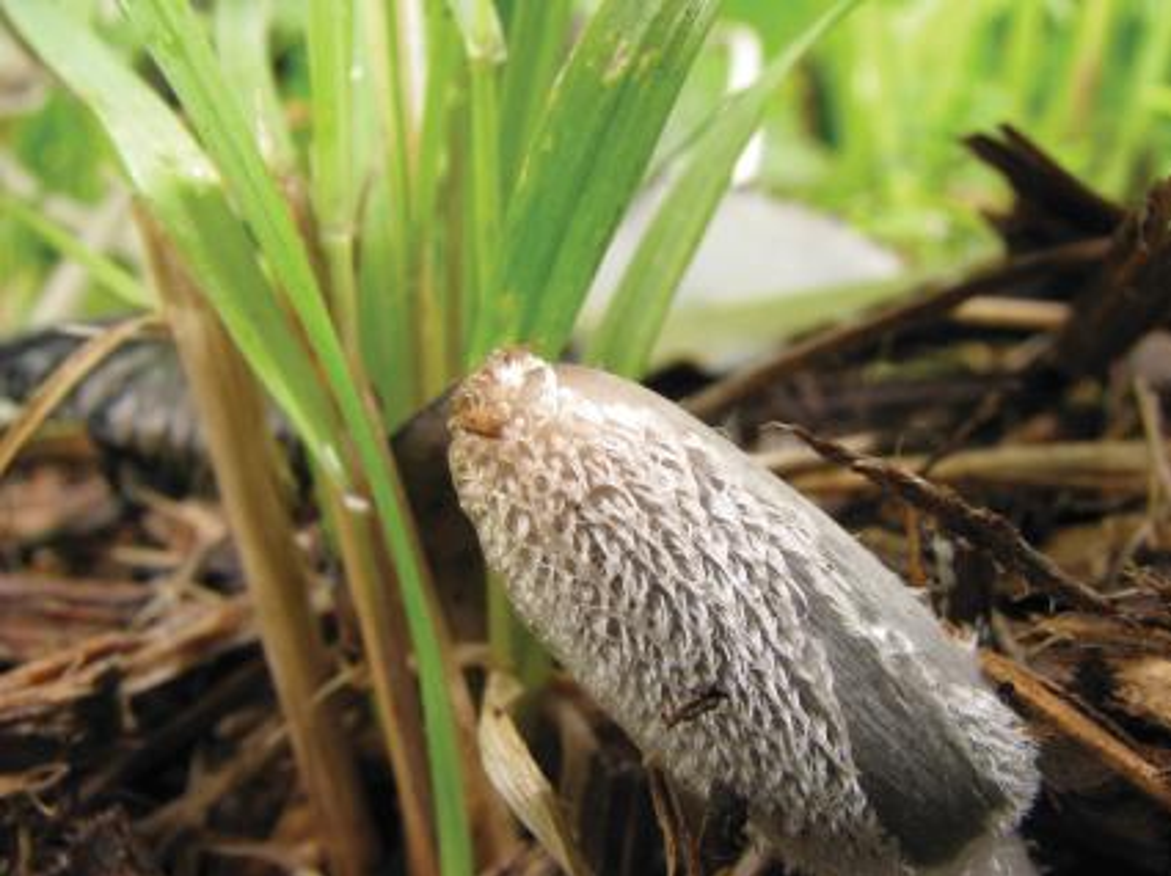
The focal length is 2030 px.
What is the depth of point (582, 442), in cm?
11.3
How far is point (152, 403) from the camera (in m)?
0.186
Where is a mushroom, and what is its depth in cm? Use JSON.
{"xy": [756, 648], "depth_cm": 11.8}
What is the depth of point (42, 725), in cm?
15.0
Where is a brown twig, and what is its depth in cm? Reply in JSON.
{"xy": [891, 323], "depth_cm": 17.1}
